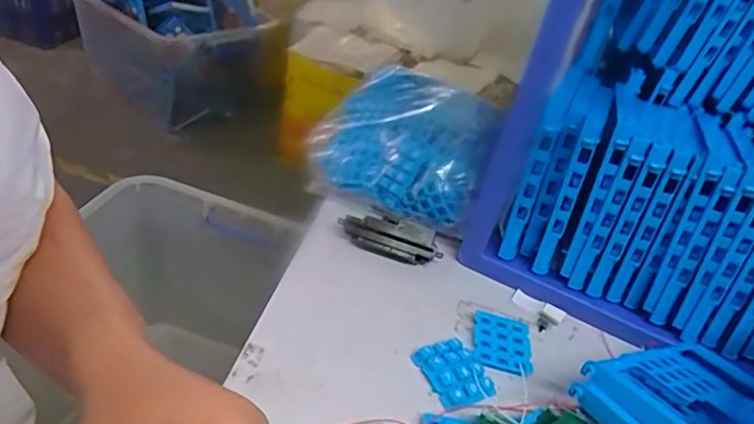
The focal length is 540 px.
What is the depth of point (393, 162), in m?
0.579
